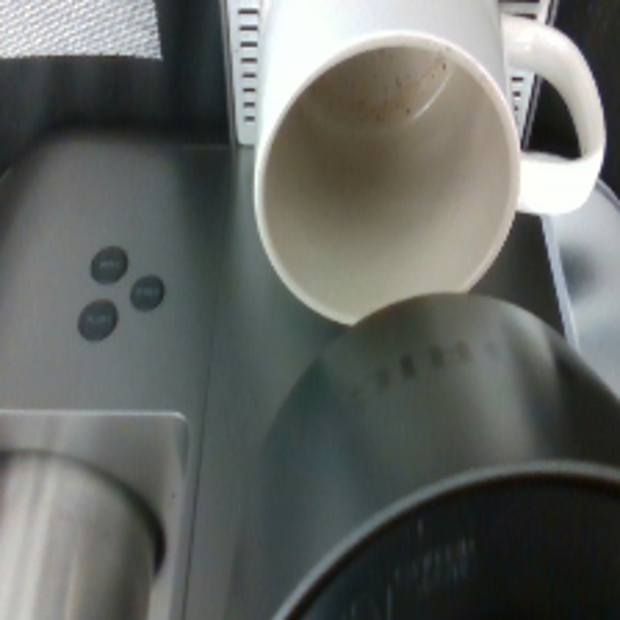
> What distance separates the spot at pixel x=92, y=369 from the camera in centimeters? No need to be exact. Return JSON.
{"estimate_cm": 28}
> Tell me the depth offset from the spot at pixel x=327, y=507 to the spot at pixel x=316, y=161. Measure in centimeters. No need to be exact. Return JSON.
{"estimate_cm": 20}
> Distance of the spot at pixel x=303, y=233 from the lens in centimeters? No need to be exact. Return JSON.
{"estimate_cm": 28}
> Is the spot at pixel x=546, y=294 in excess of 60 cm from the lens? Return JSON.
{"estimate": false}
> From where this photo was taken, how far away is the spot at pixel x=81, y=264 in centimeters? No need to be exact. Return JSON.
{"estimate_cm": 31}
> How far does the camera sit from the spot at pixel x=474, y=84 in centimeters? No need to be exact. Return JSON.
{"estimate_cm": 28}
> In three-dimensional space, how far apart are the spot at pixel x=92, y=369 and the spot at pixel x=303, y=233 in centimeters? No need to be exact. Return JSON.
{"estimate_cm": 9}
